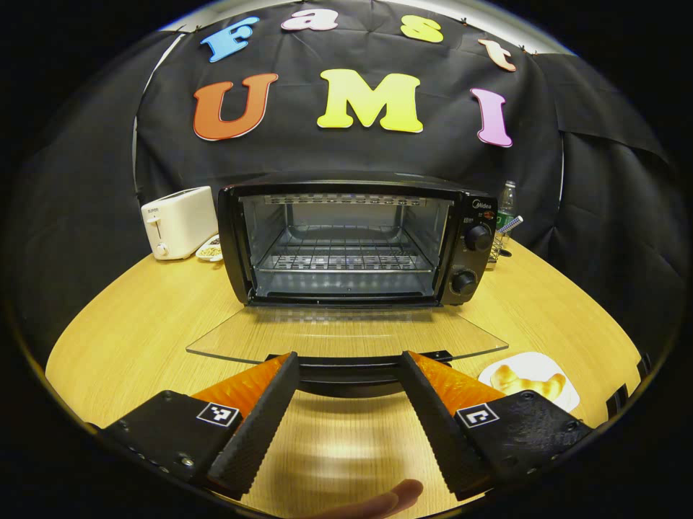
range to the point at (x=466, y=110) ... 52.4cm
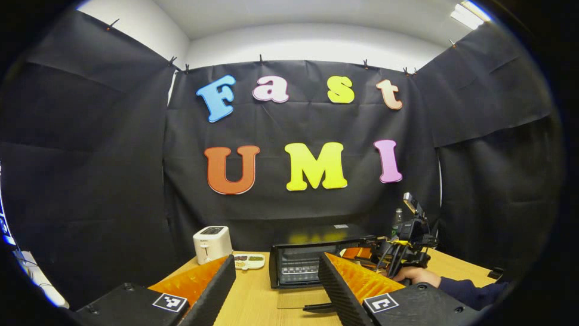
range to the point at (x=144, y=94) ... 75.8cm
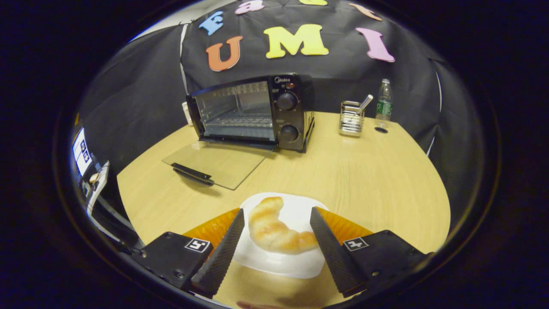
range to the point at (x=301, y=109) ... 25.4cm
